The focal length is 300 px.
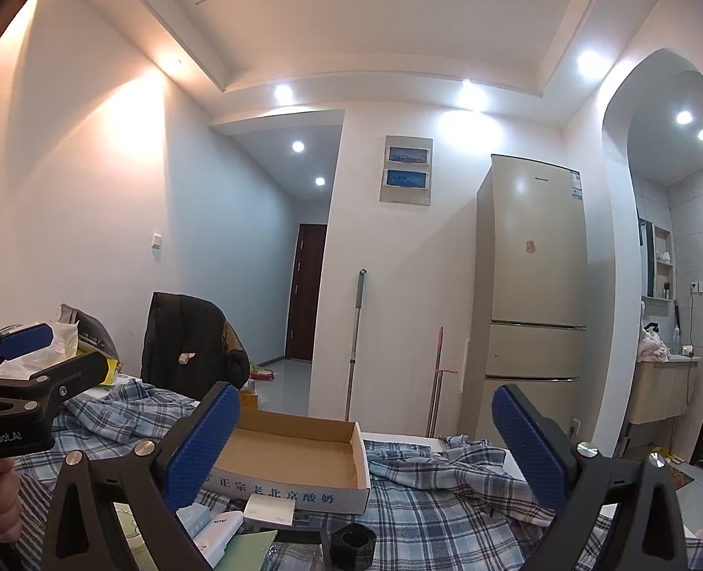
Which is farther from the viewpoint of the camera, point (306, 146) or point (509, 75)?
point (306, 146)

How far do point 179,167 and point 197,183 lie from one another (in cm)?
29.2

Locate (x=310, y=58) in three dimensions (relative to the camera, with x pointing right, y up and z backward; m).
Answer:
(-0.305, 1.603, -1.649)

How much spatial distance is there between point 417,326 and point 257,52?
2181 millimetres

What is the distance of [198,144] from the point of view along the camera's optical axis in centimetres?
211.2

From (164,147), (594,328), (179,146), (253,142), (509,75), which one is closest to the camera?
(594,328)

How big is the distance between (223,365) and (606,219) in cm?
230.8

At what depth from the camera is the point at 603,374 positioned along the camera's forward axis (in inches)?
44.11

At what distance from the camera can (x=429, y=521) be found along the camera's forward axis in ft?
0.801

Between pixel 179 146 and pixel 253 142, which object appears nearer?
pixel 179 146

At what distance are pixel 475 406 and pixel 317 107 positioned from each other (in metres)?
2.273

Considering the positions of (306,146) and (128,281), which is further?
(306,146)

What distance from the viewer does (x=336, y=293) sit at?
183.0cm

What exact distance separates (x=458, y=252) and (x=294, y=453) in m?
1.593

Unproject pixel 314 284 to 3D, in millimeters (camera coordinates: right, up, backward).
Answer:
(-570, 16, -4602)

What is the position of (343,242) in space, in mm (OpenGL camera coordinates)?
(-49, 268, -1861)

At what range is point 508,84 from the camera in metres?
1.443

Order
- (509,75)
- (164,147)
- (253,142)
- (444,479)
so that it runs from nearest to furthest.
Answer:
(444,479) < (509,75) < (164,147) < (253,142)

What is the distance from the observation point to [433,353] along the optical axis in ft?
5.506

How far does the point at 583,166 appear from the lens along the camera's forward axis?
1.430 metres

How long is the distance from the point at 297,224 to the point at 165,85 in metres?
3.265

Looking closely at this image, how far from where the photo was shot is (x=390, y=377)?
67.03 inches

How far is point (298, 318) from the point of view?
4.589m
